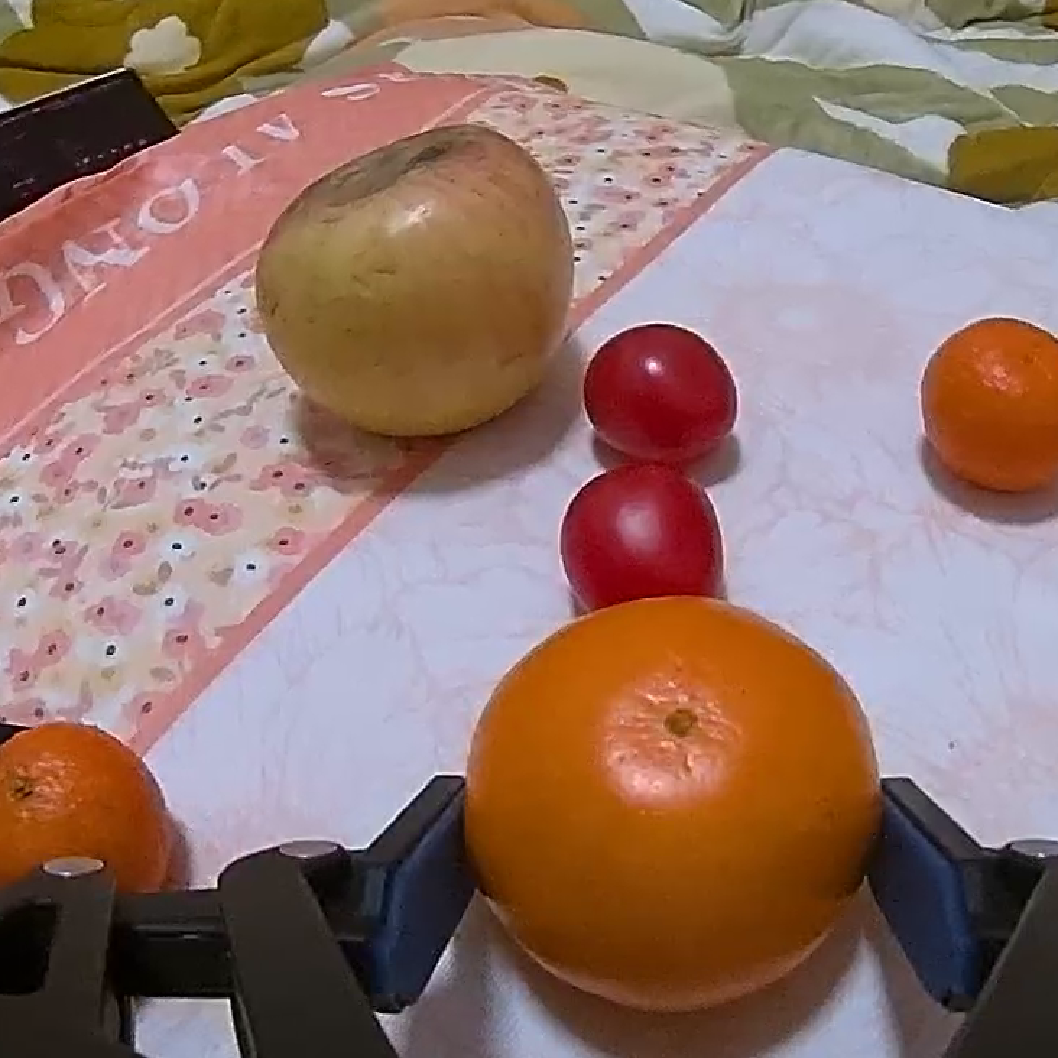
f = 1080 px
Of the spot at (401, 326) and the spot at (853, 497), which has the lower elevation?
spot at (853, 497)
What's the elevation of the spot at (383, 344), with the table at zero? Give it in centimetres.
3.7
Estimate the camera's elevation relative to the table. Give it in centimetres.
15.9
